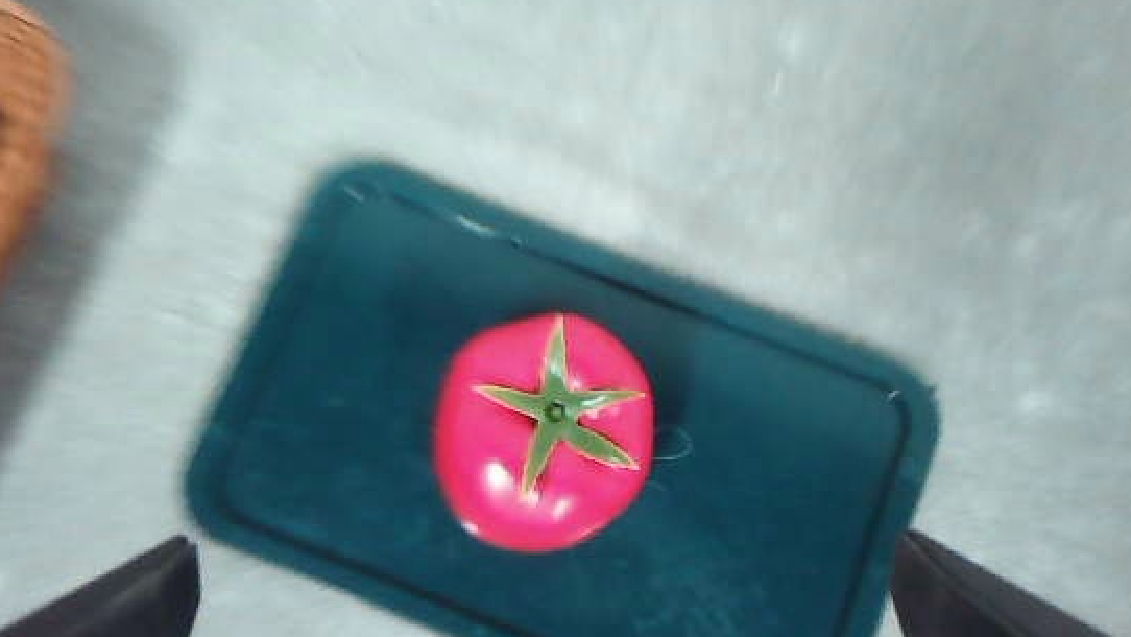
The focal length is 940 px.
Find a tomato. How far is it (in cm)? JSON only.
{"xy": [543, 418], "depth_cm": 30.4}
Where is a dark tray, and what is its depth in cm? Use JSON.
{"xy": [720, 612], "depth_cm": 35.8}
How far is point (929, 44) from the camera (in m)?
0.41
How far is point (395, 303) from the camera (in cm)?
37.7
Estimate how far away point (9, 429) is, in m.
0.37
